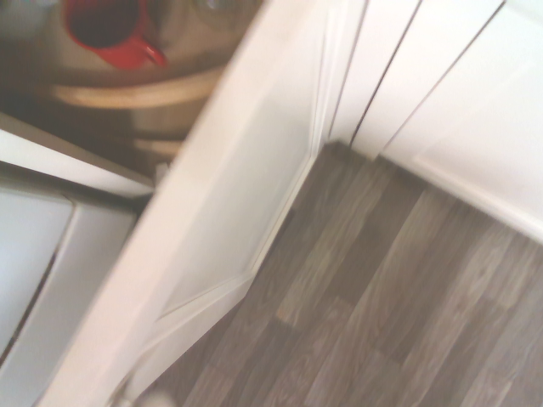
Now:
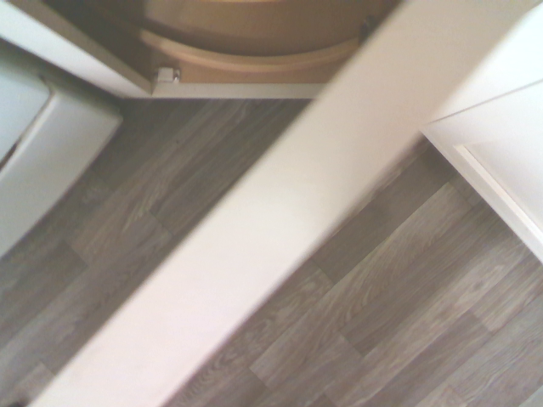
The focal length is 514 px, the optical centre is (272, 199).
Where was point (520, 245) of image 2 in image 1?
[505, 226]
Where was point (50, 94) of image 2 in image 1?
[73, 206]
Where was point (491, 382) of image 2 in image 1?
[525, 356]
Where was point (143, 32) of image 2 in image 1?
[136, 141]
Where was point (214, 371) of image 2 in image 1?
out of view
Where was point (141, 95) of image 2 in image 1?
[146, 191]
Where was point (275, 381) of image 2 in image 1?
out of view
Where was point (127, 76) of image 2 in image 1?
[131, 177]
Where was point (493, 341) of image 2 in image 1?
[514, 318]
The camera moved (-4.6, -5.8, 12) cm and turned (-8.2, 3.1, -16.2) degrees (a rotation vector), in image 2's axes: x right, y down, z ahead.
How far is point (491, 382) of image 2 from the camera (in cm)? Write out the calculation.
Same point in image 1: (525, 356)
Lens distortion: small
With the camera's turn undone = (525, 356) rotated by (8.2, -3.1, 16.2) degrees = (442, 333)
Shift in x = 442 - 491 = -49 px
Pixels from centre = 442 - 272 = 170 px
Depth = (focal length × move right - pixels from centre × move ahead) / shift = (514 × (-4.6) - 170 × 12) / (-49) = (-2364.4 - 2040) / (-49) = -4404.4 / (-49) = 89.9 cm
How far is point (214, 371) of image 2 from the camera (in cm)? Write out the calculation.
Same point in image 1: out of view, so can't triangulate
Depth by eye ≈ 91.3 cm
